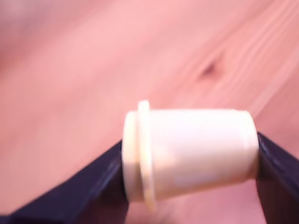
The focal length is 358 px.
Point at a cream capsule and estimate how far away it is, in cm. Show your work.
Location: (189, 154)
Edge pixels: (122, 153), (257, 165)
Size in the image = sqrt((257 - 122)^2 + (165 - 153)^2) = 136 px
Real size ≈ 4.2 cm
Depth = focal length * real size / size in the image = 358 * 4.2 / 136 = 11.1 cm
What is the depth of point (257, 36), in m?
0.268
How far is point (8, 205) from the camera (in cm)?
18.3
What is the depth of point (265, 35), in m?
0.269
